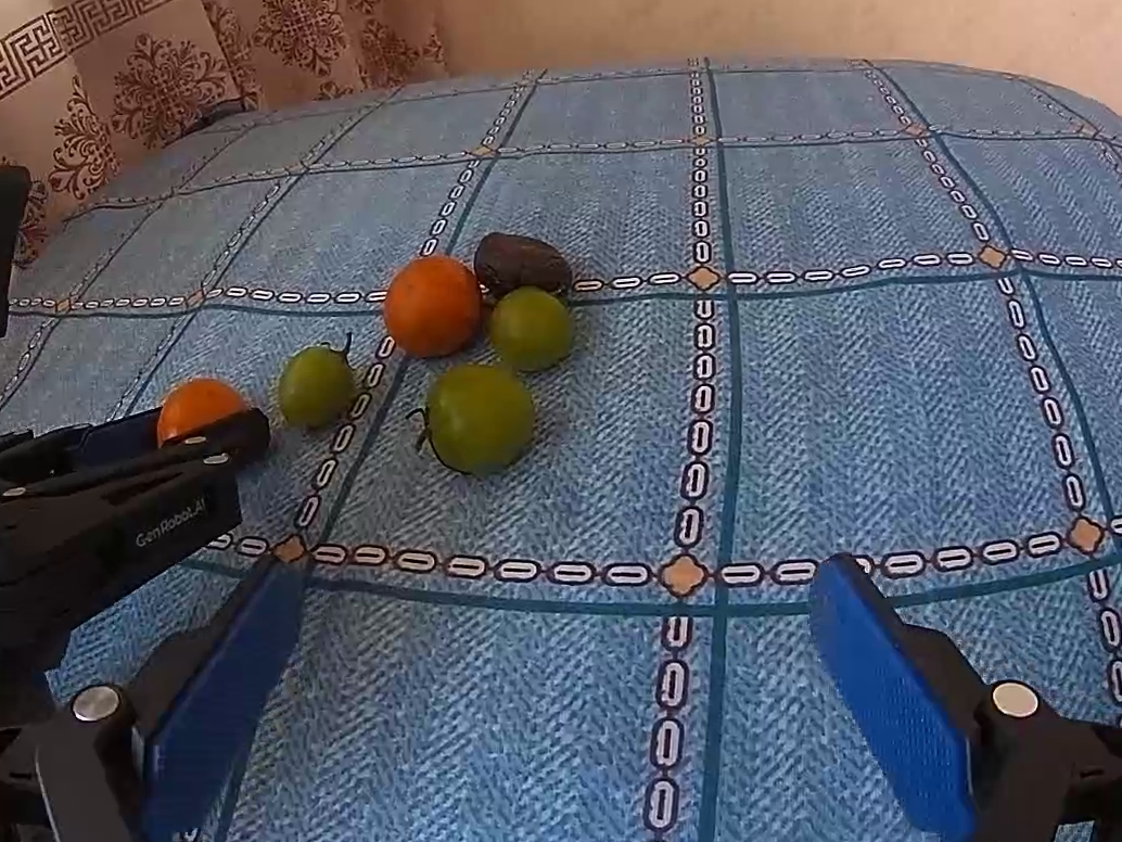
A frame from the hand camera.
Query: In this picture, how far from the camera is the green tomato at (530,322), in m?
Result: From the lens, the green tomato at (530,322) is about 0.233 metres away.
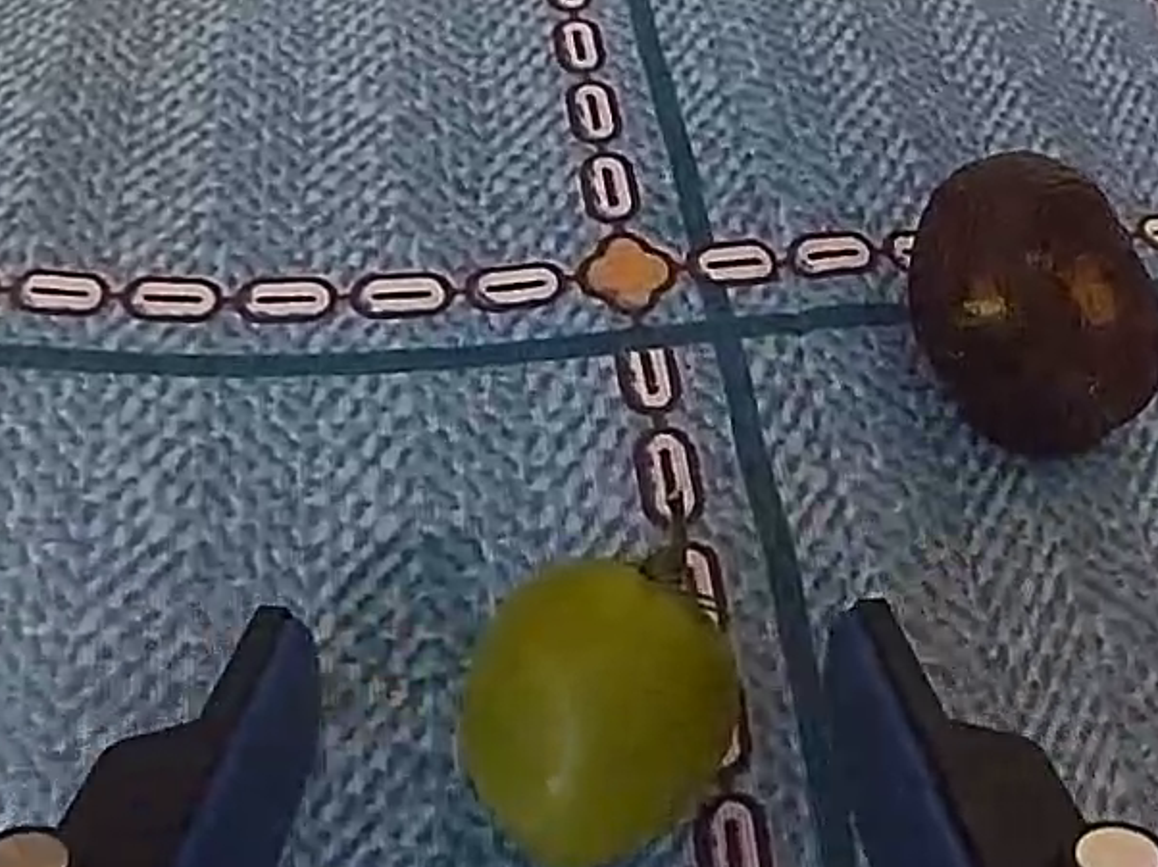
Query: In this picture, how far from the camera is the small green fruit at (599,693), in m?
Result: From the lens, the small green fruit at (599,693) is about 0.108 metres away.
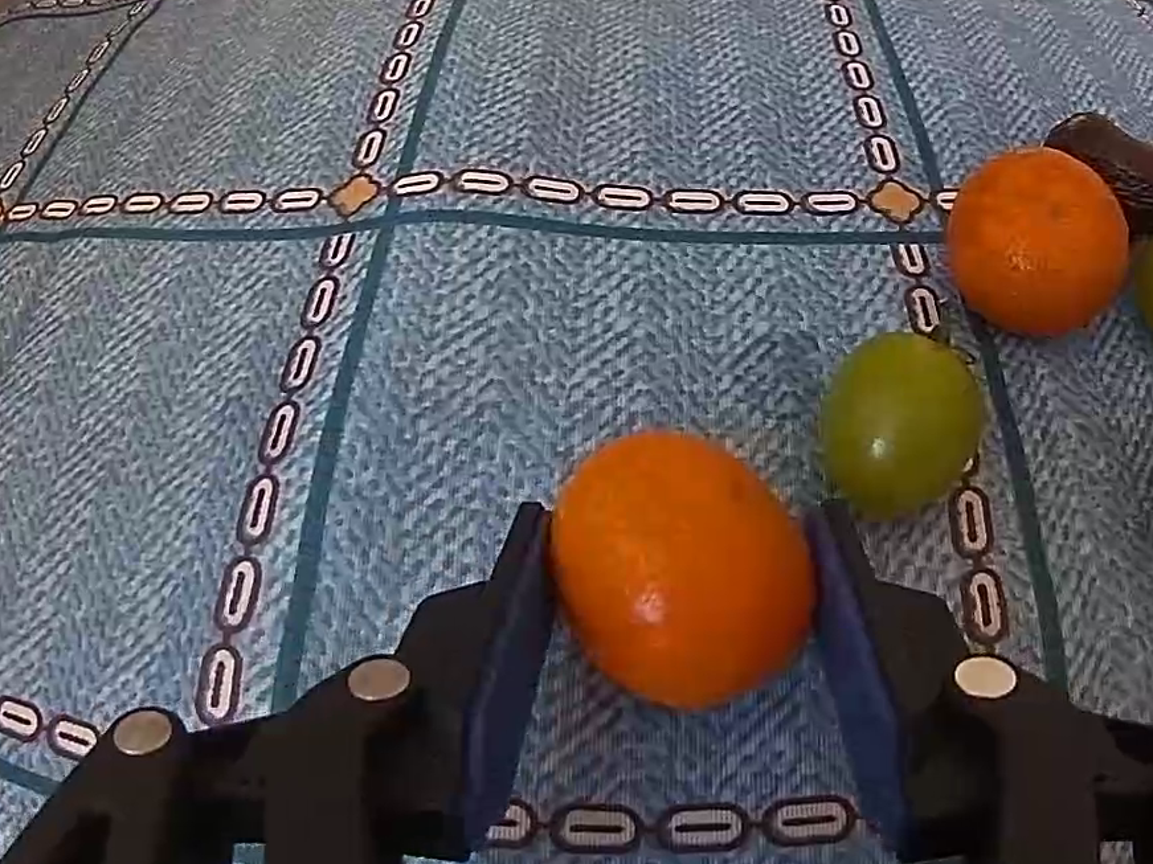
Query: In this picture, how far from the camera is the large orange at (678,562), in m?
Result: From the lens, the large orange at (678,562) is about 0.099 metres away.
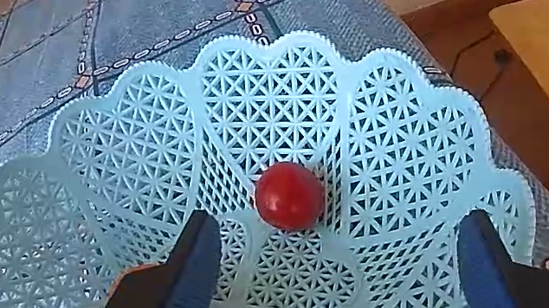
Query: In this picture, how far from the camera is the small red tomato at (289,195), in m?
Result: From the lens, the small red tomato at (289,195) is about 0.206 metres away.
